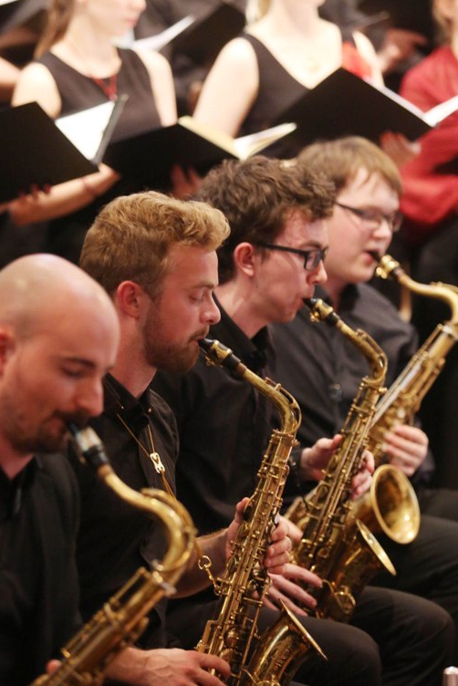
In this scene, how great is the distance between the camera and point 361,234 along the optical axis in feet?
24.7

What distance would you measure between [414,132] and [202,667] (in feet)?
10.9

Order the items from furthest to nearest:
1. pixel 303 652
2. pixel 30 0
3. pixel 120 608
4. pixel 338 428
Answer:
pixel 30 0 → pixel 338 428 → pixel 303 652 → pixel 120 608

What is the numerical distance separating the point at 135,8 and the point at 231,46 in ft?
1.43

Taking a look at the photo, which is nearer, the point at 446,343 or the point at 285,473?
the point at 285,473

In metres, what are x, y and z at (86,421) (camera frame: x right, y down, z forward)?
(-0.21, 0.12, 4.10)

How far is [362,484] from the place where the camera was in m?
6.68

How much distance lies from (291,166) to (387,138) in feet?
6.68

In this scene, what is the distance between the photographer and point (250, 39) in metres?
9.00

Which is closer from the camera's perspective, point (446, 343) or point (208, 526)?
point (208, 526)

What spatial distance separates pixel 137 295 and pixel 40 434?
1259mm

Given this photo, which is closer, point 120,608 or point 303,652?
point 120,608

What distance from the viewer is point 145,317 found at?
17.2ft

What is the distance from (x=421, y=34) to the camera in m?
10.0

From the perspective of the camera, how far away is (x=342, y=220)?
7.54 metres

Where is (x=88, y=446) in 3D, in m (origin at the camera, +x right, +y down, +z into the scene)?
(-0.20, 0.15, 3.99)

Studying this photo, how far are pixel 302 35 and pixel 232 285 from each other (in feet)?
10.3

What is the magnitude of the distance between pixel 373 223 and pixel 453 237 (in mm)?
1649

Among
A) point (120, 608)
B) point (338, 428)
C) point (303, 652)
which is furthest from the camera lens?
point (338, 428)

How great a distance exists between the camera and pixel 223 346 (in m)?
5.95

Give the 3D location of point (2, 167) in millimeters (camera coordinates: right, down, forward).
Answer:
(-572, -443, 6920)

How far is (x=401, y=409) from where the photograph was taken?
7.56 m

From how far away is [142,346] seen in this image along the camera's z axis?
5.23 meters
